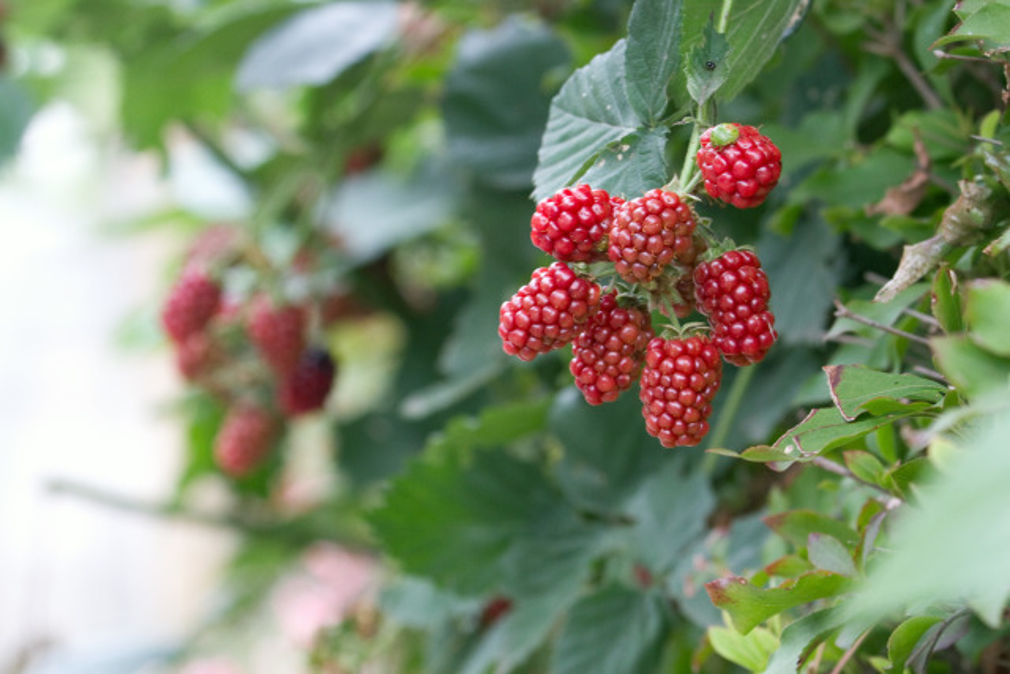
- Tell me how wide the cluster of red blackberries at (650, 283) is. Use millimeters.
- roughly 48 millimeters
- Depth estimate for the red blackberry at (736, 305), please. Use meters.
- 0.248 meters from the camera.
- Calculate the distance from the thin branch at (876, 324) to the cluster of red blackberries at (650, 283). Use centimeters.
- About 4.9 centimeters apart.
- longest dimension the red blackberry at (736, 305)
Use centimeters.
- Estimated 2.0 centimeters.
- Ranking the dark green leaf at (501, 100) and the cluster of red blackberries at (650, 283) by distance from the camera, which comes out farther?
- It would be the dark green leaf.
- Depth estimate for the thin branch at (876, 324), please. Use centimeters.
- About 26.8 centimeters from the camera.
